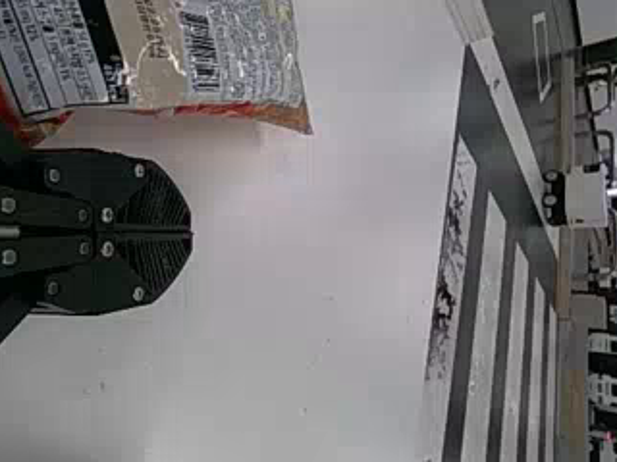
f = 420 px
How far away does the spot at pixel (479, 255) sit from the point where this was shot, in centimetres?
308 centimetres
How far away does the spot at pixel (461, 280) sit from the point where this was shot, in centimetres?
276 centimetres
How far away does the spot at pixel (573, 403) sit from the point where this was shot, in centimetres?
588 centimetres
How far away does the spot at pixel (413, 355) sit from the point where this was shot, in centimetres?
47 centimetres
